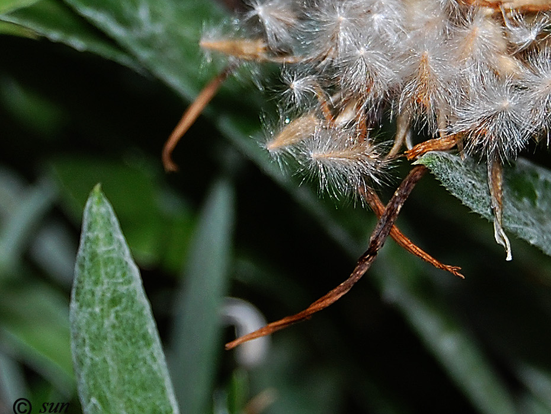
[INFO] viewer distance to the dry brown stem located at (358,269): 6.9 cm
